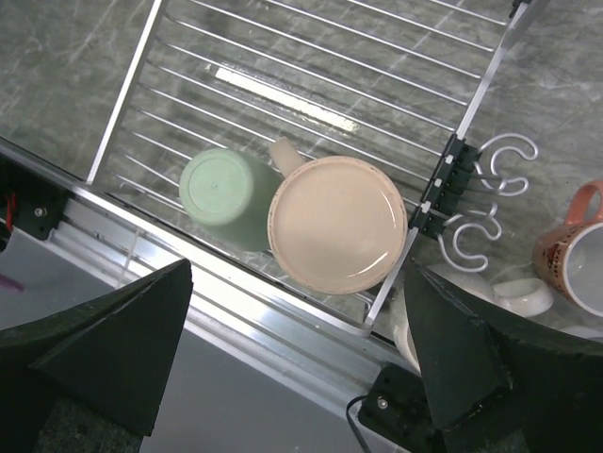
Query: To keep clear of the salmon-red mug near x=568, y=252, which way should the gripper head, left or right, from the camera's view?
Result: left
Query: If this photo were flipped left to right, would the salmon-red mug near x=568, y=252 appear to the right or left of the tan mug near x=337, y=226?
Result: left
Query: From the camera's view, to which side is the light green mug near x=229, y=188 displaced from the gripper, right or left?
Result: left
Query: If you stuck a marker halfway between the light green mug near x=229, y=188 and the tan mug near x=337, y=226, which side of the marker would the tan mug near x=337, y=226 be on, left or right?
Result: right
